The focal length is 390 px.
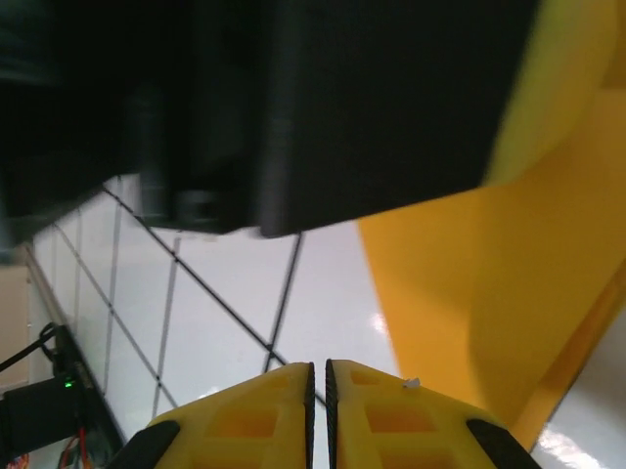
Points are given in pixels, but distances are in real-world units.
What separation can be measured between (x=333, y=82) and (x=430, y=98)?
0.043 feet

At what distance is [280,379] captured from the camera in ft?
0.26

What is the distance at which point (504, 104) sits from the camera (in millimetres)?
52

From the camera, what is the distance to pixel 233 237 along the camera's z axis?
0.19 m

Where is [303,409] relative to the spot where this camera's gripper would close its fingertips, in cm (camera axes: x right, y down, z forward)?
(-0.4, -0.5, -2.6)

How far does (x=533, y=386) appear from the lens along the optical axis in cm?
10.0

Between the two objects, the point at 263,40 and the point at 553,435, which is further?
the point at 553,435

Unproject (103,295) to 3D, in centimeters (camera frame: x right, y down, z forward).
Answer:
(-19.1, 5.2, 35.0)

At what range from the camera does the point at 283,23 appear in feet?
0.15

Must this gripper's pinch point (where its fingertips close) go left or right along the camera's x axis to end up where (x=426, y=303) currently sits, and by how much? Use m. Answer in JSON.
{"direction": "right", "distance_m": 0.034}

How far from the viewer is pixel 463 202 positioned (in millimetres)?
110

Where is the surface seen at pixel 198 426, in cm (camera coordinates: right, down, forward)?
(-1.8, 3.0, 6.2)

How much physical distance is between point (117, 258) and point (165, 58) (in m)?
0.30

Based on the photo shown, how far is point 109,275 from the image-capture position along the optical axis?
334mm

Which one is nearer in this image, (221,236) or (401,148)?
(401,148)

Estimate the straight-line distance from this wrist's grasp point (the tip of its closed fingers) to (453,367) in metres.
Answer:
0.05

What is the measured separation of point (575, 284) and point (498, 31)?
70mm

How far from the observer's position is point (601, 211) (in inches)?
3.44

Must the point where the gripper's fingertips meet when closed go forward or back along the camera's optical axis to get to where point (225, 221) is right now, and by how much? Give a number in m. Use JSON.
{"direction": "back", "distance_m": 0.029}

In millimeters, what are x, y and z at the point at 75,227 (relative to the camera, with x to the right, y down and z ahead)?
(-246, -12, 398)

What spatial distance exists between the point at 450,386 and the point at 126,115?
4.39 inches

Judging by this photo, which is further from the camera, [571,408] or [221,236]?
[221,236]

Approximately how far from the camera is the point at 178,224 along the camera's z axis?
0.210 ft

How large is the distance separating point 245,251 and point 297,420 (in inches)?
5.09

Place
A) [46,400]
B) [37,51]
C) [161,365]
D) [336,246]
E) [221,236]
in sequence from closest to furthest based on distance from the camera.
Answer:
[37,51], [336,246], [221,236], [161,365], [46,400]

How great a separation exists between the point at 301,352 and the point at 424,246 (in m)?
0.07

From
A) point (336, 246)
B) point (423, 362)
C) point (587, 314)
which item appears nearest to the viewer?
point (587, 314)
